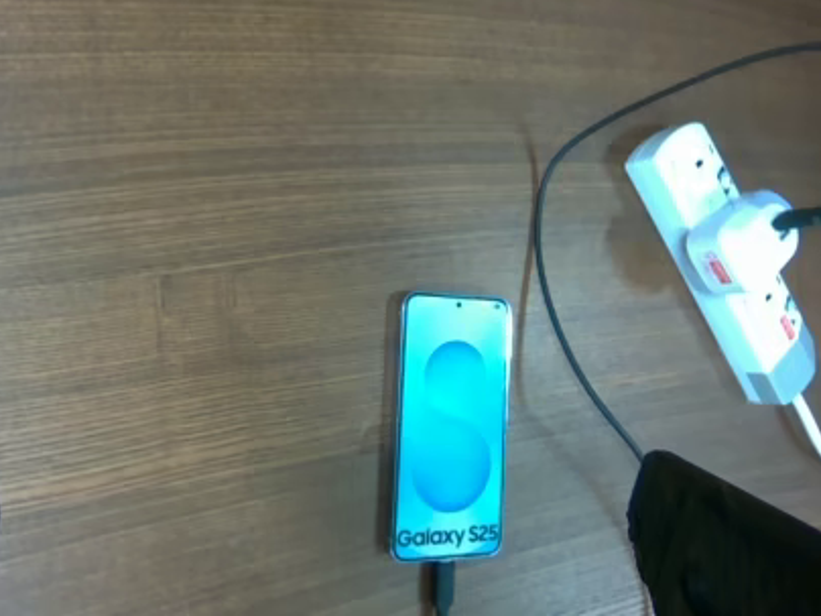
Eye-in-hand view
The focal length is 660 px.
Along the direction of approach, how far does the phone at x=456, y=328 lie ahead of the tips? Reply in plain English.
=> 9.6in more.
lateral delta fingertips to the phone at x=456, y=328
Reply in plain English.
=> 3.0in to the right, roughly.
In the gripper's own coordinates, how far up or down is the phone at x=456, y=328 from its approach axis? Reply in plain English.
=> It's 5.1in down in the gripper's frame.
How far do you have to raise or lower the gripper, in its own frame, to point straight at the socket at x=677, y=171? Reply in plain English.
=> Shift 2.6in down.
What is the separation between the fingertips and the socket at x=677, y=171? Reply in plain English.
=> 16.1in.
